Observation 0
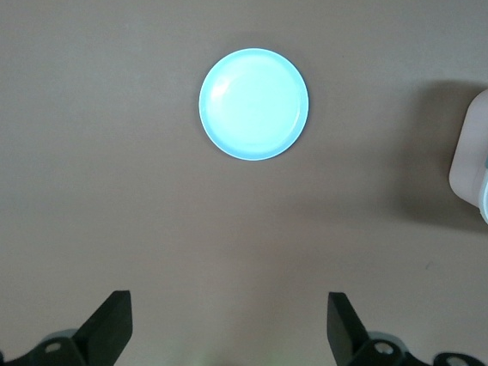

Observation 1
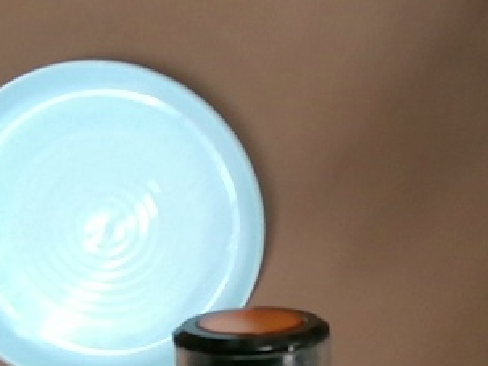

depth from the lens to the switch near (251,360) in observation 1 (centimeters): 12.2
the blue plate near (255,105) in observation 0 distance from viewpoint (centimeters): 57.4
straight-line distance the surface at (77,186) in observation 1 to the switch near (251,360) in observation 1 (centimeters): 26.6
